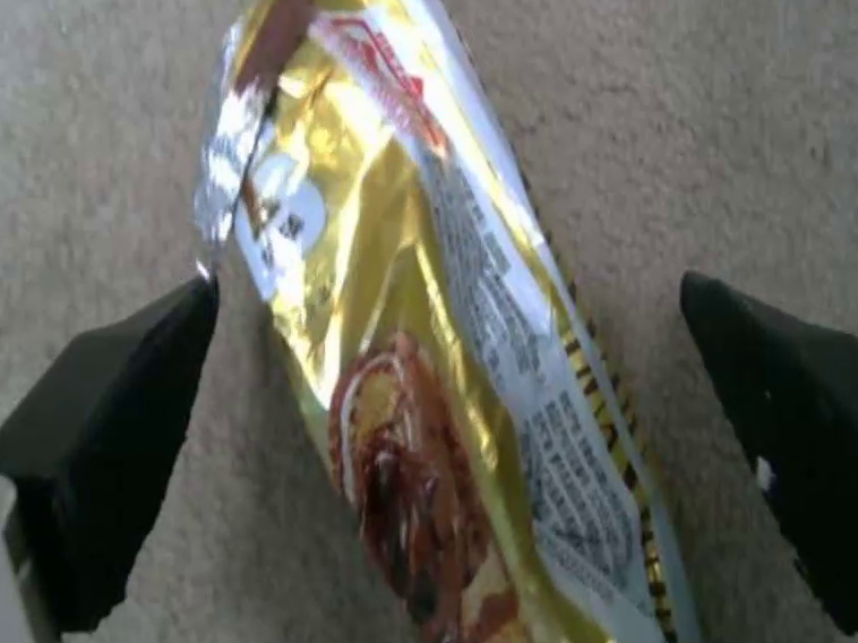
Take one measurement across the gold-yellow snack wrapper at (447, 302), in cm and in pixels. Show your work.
Real size ~ 6.1 cm
Edge pixels: (291, 375), (552, 254)
Size in the image = sqrt((552 - 291)**2 + (375 - 254)**2) = 288 px
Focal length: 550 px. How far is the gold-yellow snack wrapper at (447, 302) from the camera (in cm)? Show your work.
Distance from the camera = focal length * real size / size in the image = 550 * 6.1 / 288 = 11.6 cm
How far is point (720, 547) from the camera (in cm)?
13.5
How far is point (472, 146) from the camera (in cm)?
12.6
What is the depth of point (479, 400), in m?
0.106
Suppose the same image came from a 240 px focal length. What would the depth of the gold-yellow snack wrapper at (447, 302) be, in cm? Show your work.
Distance from the camera = focal length * real size / size in the image = 240 * 6.1 / 288 = 5.1 cm
